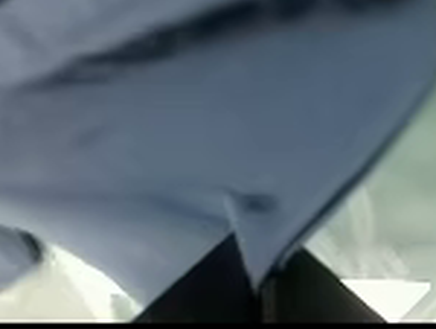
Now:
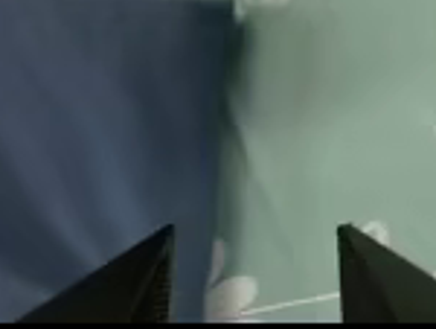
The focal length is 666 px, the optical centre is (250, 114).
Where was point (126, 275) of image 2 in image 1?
on the gripper
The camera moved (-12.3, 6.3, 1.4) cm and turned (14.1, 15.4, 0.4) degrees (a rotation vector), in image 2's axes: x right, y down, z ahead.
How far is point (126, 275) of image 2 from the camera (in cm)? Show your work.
In image 1: it moves with the camera, so can't triangulate
Depth by eye ≈ 15.5 cm
